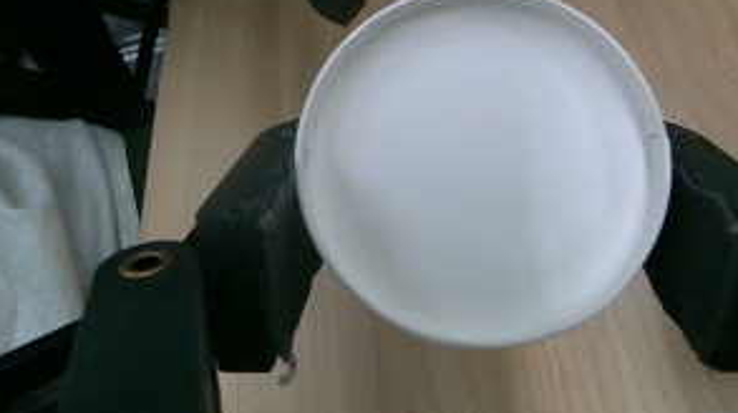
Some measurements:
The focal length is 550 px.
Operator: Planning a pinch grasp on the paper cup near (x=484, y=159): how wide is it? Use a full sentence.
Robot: For the paper cup near (x=484, y=159), the width is 0.053 m.
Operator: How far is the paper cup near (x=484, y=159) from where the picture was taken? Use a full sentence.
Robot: The depth of the paper cup near (x=484, y=159) is 0.082 m.
